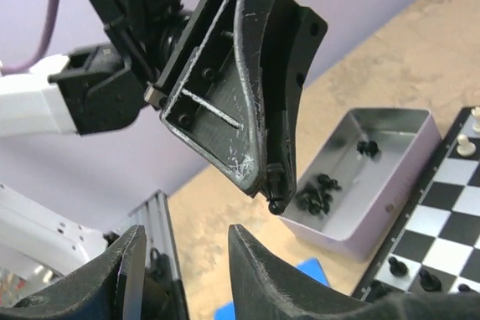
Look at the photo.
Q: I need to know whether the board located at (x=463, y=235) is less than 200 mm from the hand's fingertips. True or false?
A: false
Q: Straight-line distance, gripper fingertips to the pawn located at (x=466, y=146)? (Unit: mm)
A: 379 mm
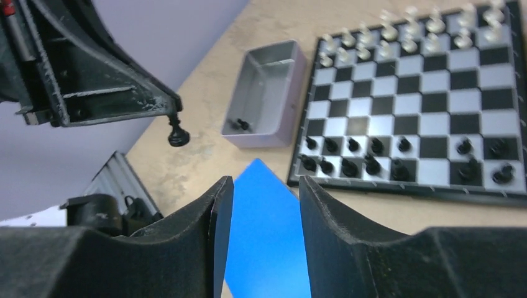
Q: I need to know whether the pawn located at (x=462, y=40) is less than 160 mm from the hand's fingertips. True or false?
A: false
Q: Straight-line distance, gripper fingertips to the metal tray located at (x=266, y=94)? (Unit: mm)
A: 389 mm
